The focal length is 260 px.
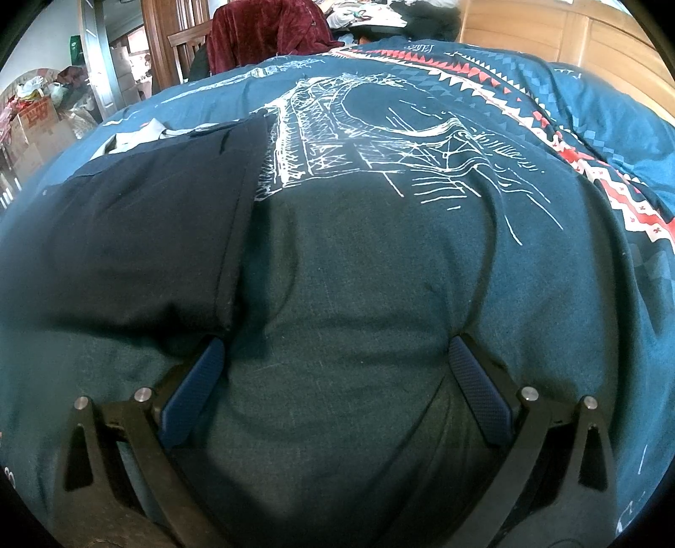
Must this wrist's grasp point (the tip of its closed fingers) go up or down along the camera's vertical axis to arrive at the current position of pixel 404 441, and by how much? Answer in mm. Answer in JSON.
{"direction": "down", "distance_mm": 20}

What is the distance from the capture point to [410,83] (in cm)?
26.1

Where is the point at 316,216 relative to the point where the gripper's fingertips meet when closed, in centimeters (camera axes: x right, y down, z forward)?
(-1.0, -6.4, 0.2)

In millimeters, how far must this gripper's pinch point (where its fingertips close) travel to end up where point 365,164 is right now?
110

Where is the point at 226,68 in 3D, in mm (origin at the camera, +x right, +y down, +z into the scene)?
(-573, -1081, 986)

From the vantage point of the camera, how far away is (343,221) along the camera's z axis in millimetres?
126

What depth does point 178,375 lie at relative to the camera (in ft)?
0.23

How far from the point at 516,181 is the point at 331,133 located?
150 millimetres

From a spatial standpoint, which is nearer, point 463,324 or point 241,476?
point 241,476

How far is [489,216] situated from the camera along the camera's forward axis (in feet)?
0.37

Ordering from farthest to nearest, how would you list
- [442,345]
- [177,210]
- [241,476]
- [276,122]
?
[276,122], [177,210], [442,345], [241,476]

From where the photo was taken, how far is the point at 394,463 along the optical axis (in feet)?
0.21

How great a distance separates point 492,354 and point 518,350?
1.3 centimetres

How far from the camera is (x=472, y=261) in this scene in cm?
10.3

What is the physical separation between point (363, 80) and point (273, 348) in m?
0.35

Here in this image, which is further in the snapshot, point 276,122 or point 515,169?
point 276,122

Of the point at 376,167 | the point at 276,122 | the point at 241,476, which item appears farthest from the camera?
the point at 276,122

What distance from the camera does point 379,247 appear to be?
114 mm

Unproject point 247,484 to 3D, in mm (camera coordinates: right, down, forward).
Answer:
(-28, 71, 60)

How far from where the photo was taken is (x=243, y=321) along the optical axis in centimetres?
10.1

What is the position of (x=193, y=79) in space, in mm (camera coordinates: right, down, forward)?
(-806, -1096, 1021)

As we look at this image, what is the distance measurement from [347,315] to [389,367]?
0.03 m

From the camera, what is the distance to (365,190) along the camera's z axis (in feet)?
0.46

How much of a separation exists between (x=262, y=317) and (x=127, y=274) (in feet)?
0.25

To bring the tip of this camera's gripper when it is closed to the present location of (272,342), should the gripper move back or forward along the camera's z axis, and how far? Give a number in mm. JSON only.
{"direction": "back", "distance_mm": 36}

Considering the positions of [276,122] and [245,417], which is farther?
[276,122]

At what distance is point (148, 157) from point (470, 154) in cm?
27.3
